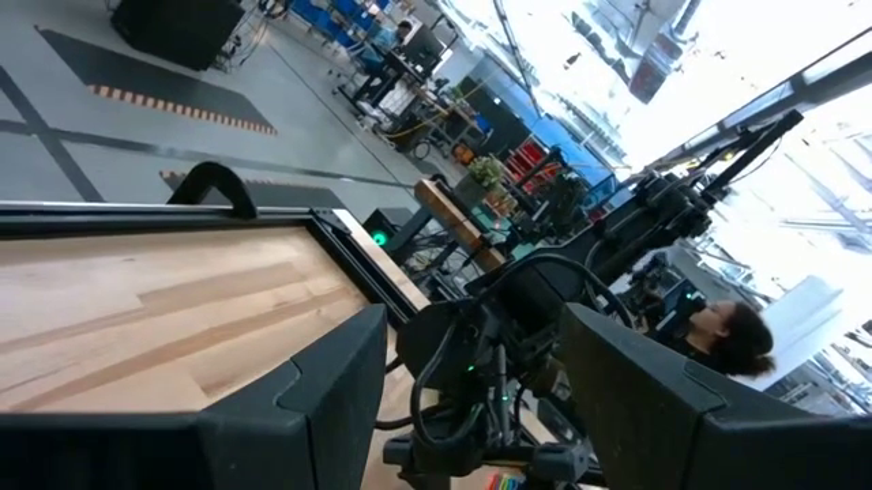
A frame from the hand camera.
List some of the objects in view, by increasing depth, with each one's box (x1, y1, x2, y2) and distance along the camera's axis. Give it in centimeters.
1. potted plant: [454, 155, 504, 208]; 192.4 cm
2. black box: [362, 208, 413, 245]; 228.6 cm
3. black floor mat: [38, 29, 272, 128]; 232.0 cm
4. black floor mat: [161, 173, 346, 208]; 262.9 cm
5. computer monitor: [403, 26, 444, 76]; 521.3 cm
6. office chair: [327, 24, 380, 87]; 538.7 cm
7. blue storage bin: [313, 11, 342, 39]; 541.2 cm

